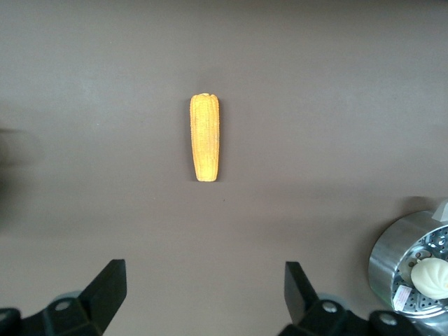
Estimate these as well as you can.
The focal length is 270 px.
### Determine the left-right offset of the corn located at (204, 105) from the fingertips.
left: 2.2 cm

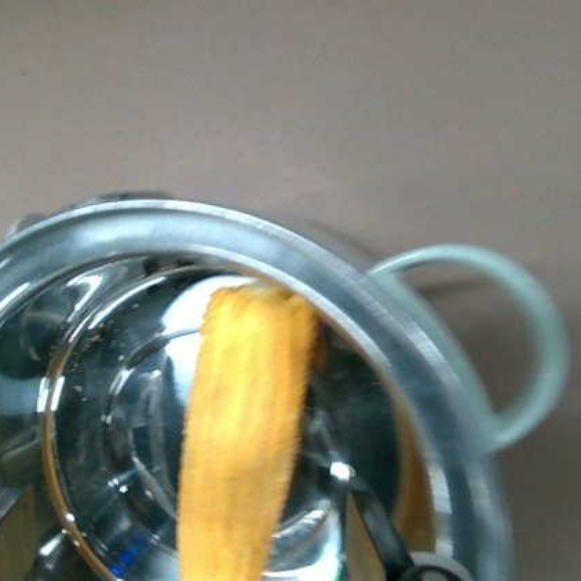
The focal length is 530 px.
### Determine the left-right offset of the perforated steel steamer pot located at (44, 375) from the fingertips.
left: 8.6 cm

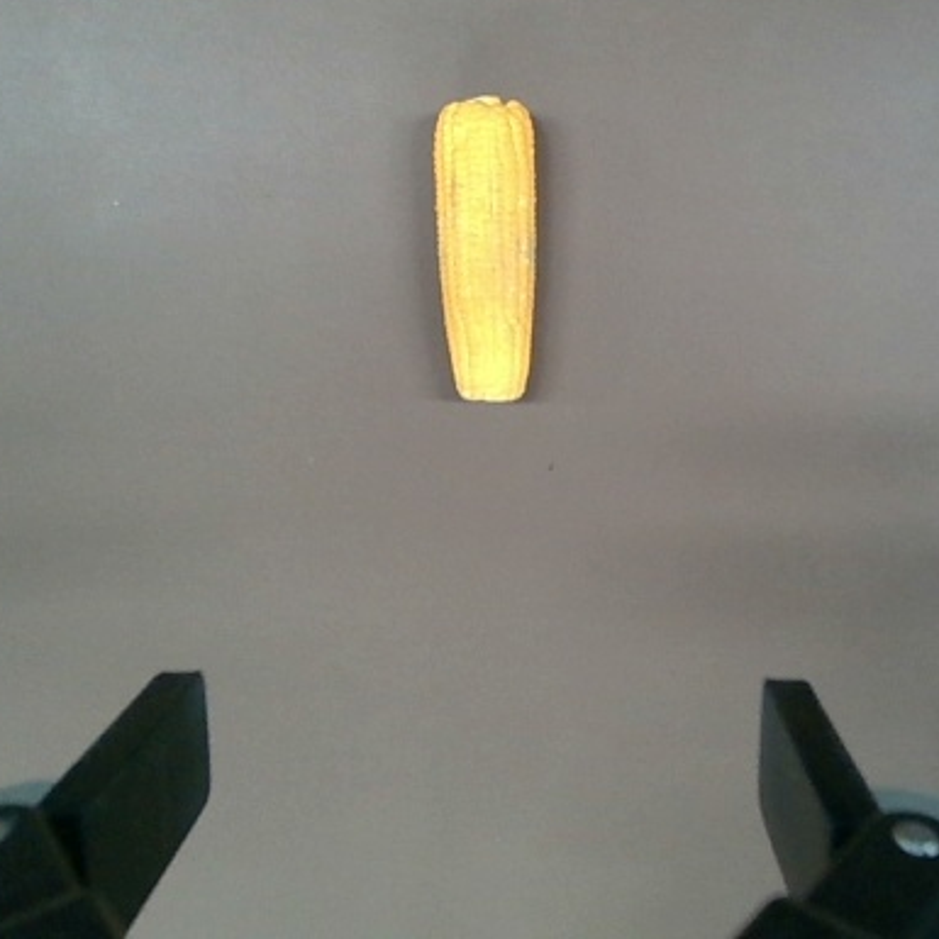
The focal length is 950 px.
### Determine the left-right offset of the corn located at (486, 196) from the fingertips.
left: 2.0 cm

